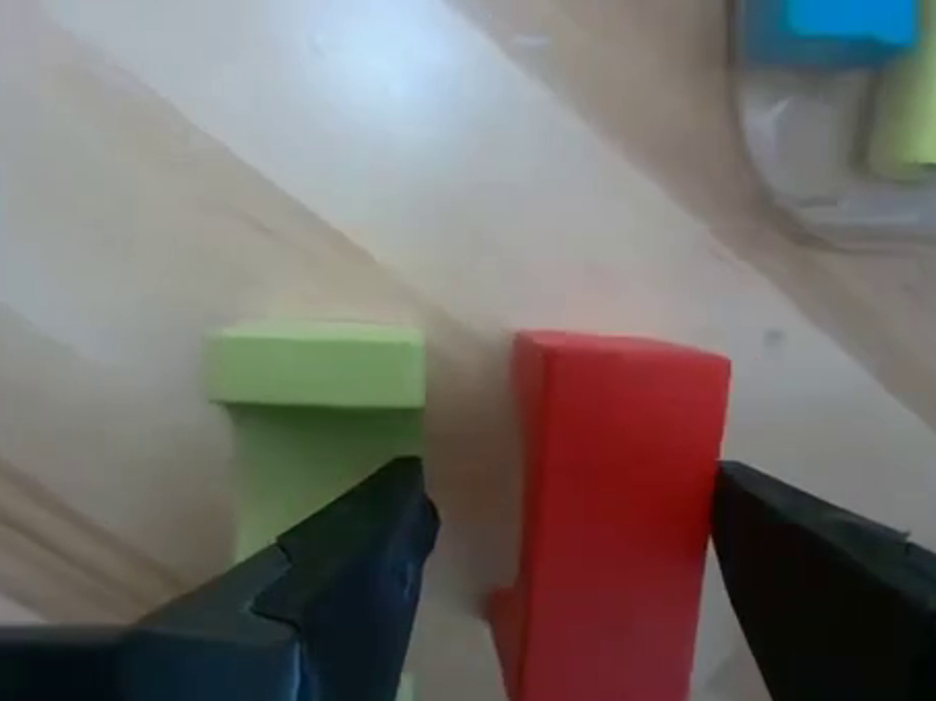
Operator: What's the distance to the red block at pixel <620, 395> from the camera position?
Robot: ~9.9cm
Operator: What's the distance to the blue block at pixel <803, 31> from the camera position?
Robot: ~10.8cm
Operator: As seen by the hand camera, should the hand move up or down to line up on the blue block at pixel <803, 31>?
Robot: up
Operator: Gripper vs the red block at pixel <620, 395> in the camera picture: move up or move down to point straight at it?
Robot: up
